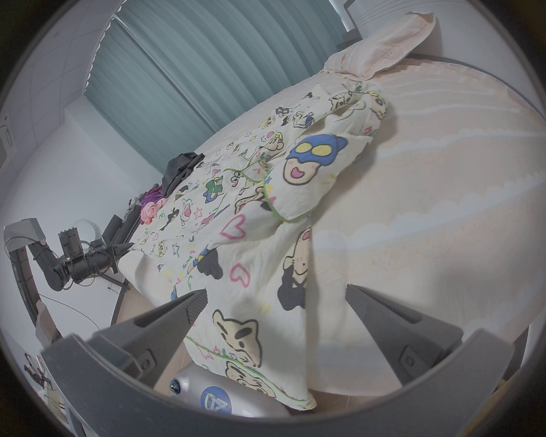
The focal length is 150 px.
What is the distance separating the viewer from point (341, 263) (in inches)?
3.42

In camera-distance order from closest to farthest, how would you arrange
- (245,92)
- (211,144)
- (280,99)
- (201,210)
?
(201,210) < (280,99) < (211,144) < (245,92)

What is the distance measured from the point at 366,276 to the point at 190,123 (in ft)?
7.137

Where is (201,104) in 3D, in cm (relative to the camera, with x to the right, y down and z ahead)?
(-81.5, -130.8, 130.6)

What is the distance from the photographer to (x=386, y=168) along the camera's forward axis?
0.105 metres

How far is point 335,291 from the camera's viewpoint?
7.8cm

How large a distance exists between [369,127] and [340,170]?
0.059 m

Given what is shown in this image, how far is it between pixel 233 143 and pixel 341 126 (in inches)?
15.91

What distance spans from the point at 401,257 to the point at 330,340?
2.46 inches

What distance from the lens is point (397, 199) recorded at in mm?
87

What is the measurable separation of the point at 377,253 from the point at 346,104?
214mm

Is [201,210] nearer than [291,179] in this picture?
No

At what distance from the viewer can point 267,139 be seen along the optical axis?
288 mm

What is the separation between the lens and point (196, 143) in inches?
68.08

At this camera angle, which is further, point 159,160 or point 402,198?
point 159,160

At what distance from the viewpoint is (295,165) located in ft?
0.363

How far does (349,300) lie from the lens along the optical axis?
71mm

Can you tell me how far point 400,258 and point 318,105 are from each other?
27.3 centimetres

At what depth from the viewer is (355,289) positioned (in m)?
0.068

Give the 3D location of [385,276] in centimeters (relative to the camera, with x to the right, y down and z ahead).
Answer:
(6.4, 3.3, 6.8)

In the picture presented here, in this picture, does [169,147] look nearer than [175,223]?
No

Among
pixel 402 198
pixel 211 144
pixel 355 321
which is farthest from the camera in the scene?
pixel 211 144

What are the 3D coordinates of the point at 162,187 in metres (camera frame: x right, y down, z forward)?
(-0.587, -0.171, 0.661)
